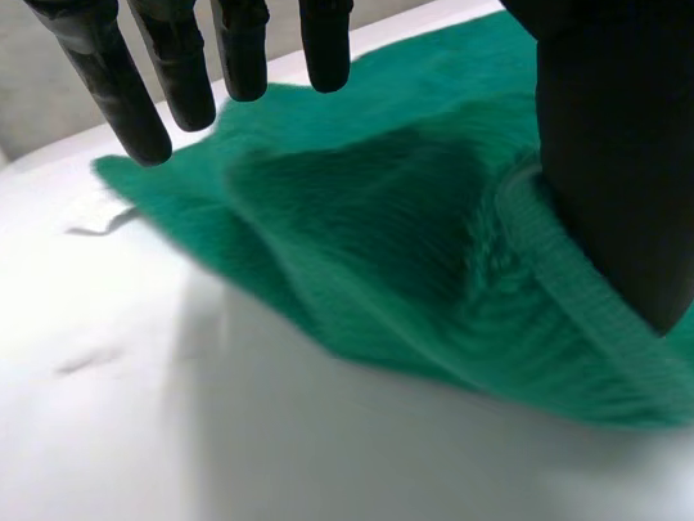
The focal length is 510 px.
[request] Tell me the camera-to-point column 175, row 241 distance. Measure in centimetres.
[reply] 26.6 cm
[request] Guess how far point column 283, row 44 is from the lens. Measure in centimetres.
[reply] 68.8 cm
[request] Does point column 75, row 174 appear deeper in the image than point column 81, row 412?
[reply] Yes
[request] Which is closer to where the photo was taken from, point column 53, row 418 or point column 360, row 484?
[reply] Point column 360, row 484
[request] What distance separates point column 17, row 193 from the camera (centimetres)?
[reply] 49.7 cm
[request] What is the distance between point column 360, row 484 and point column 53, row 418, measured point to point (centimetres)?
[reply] 11.8 cm
